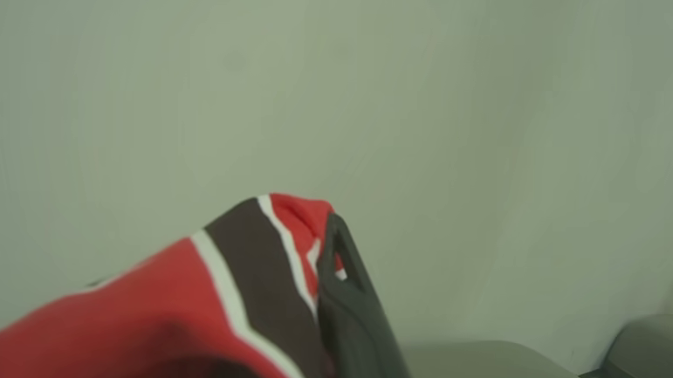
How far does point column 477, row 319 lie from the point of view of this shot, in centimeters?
73.4 cm
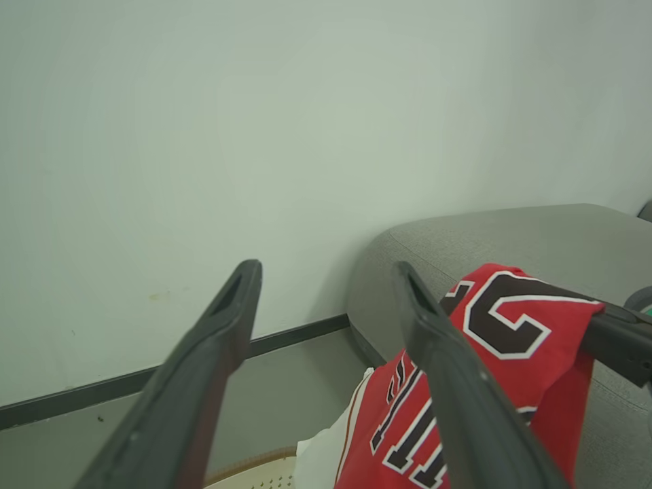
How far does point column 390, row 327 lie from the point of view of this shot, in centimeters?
59.6 cm
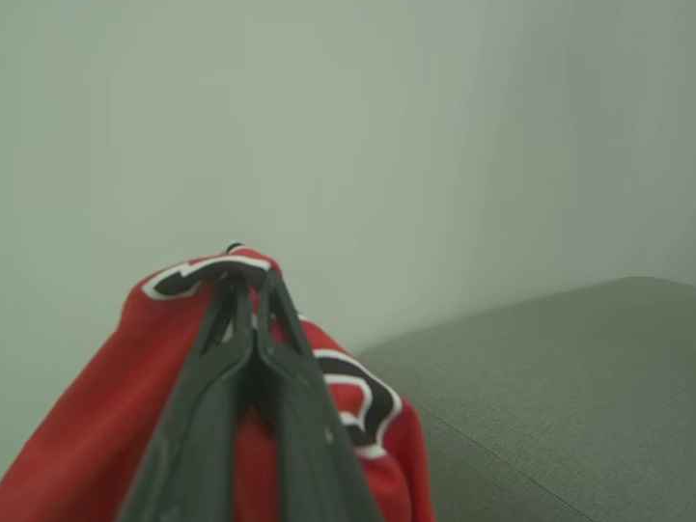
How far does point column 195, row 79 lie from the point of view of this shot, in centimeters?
48.9 cm
